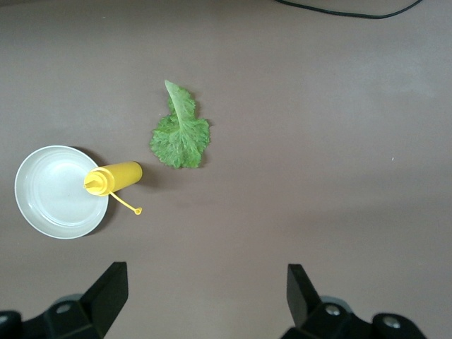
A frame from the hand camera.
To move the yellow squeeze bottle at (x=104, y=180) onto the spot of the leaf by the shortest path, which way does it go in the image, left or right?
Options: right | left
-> right
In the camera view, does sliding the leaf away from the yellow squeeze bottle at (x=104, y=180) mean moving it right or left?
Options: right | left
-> right
